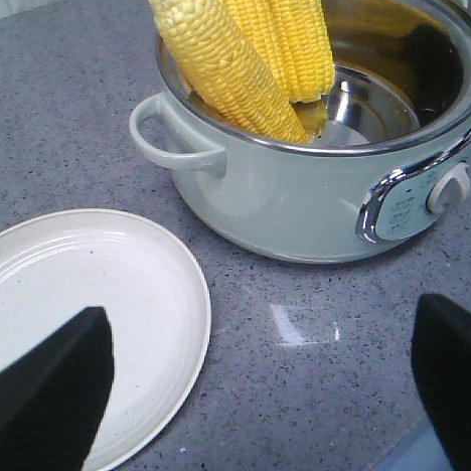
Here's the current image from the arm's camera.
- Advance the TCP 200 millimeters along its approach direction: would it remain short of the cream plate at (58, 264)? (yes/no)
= yes
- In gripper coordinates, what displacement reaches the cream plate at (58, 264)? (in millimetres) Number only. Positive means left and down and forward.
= 152, 111, 243
